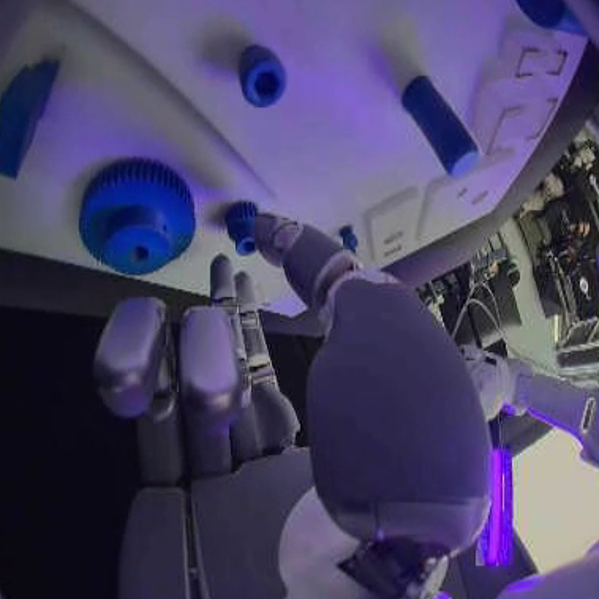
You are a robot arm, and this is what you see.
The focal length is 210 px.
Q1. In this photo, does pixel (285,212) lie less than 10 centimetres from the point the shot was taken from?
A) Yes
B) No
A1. B) No

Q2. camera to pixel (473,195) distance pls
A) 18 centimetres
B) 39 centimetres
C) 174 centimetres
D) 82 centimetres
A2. A) 18 centimetres

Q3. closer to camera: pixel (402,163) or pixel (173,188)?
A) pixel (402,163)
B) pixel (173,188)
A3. B) pixel (173,188)

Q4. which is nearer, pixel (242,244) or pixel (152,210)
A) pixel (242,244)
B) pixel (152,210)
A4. B) pixel (152,210)

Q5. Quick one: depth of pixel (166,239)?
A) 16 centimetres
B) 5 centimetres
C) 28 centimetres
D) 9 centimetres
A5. D) 9 centimetres

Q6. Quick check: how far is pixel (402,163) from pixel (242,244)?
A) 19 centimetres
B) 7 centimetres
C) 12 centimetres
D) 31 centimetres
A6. C) 12 centimetres

